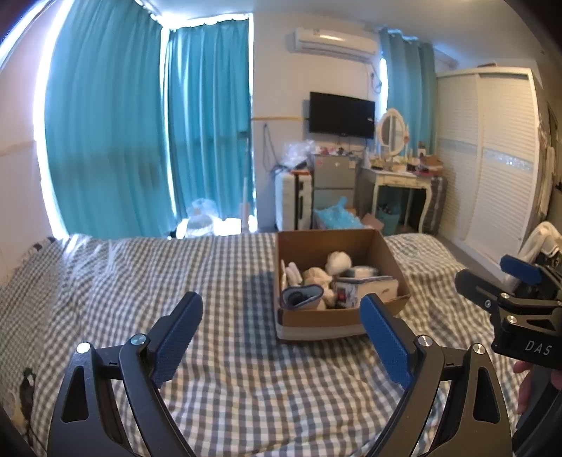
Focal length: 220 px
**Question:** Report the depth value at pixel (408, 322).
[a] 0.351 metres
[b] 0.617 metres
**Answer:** a

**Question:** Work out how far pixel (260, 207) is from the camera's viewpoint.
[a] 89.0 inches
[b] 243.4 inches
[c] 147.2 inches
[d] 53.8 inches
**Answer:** a

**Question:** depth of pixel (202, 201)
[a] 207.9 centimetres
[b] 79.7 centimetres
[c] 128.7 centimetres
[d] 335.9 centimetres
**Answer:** a

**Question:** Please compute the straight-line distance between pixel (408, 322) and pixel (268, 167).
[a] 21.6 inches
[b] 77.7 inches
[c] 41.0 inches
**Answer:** b

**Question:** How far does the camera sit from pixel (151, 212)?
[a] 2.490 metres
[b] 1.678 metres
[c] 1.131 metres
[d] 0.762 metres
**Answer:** b

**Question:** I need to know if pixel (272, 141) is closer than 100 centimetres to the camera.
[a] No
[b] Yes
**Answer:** a

